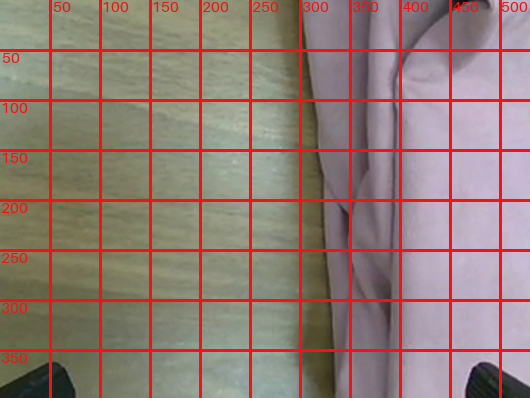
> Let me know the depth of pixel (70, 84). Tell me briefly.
It's about 210 millimetres away.
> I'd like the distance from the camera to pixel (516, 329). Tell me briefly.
I'd say 226 millimetres.
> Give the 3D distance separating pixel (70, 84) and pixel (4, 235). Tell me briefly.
Roughly 48 millimetres.
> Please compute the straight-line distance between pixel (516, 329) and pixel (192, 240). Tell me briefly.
It's about 111 millimetres.
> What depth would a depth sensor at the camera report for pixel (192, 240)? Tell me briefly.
I'd say 225 millimetres.
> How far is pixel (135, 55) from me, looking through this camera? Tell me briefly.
Around 215 millimetres.
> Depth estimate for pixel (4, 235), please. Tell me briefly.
The camera is 206 millimetres from pixel (4, 235).
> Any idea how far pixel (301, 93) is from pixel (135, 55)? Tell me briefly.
Looks like 54 millimetres.
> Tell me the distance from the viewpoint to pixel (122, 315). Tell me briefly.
Around 219 millimetres.
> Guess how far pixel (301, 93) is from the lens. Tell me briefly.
Roughly 235 millimetres from the viewpoint.
